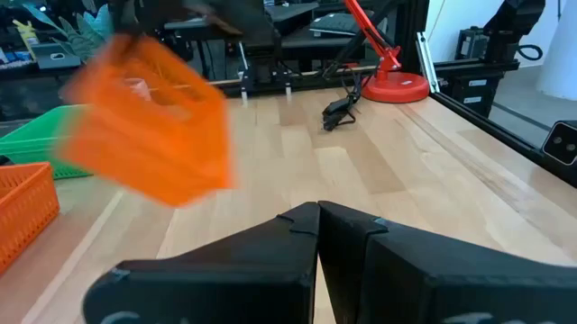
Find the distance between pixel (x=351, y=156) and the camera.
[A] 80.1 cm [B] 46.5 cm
B
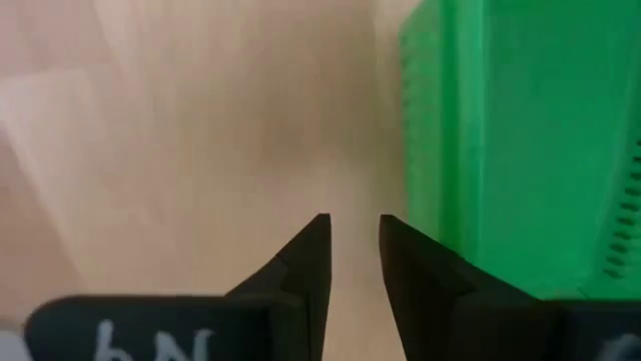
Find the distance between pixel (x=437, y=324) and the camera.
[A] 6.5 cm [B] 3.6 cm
A
